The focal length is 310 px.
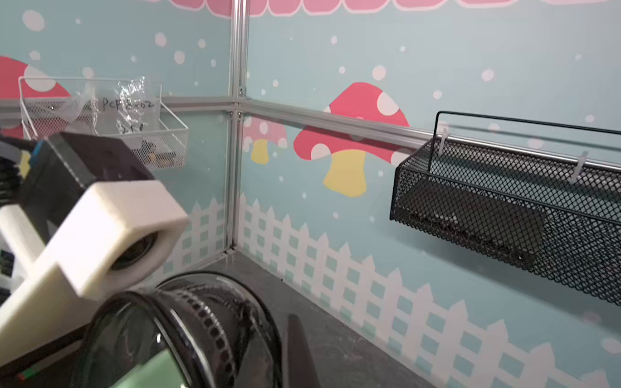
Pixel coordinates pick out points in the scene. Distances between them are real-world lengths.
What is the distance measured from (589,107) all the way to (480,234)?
0.786 feet

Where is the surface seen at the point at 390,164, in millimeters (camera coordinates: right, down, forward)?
(158, -58, 644)

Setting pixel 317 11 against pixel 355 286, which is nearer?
pixel 317 11

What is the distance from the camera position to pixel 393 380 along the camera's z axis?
2.045 feet

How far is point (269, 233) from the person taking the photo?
897mm

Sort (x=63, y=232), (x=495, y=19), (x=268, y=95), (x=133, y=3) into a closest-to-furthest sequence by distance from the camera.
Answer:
1. (x=63, y=232)
2. (x=495, y=19)
3. (x=133, y=3)
4. (x=268, y=95)

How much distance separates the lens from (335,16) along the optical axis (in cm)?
64.2

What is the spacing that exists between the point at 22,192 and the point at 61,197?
2.0 cm

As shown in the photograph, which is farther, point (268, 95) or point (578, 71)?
point (268, 95)

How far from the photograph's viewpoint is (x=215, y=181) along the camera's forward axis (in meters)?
0.883

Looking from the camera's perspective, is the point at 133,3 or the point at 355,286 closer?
the point at 133,3

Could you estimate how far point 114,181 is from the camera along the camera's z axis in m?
0.088

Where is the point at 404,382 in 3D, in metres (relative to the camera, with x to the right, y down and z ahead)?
(0.171, 0.328, 0.625)

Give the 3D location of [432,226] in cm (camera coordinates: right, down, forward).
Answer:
(15.9, 3.9, 43.5)

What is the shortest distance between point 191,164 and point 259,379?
2.620ft

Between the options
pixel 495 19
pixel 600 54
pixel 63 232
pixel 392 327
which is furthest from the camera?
pixel 392 327

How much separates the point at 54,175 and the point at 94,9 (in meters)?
0.637

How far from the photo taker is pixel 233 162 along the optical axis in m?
0.895

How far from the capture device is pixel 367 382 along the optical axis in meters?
0.610

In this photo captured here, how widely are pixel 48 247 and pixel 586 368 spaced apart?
2.280 feet

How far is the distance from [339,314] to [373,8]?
652 mm

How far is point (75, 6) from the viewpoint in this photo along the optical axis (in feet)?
1.608

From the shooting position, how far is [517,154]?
0.480 m
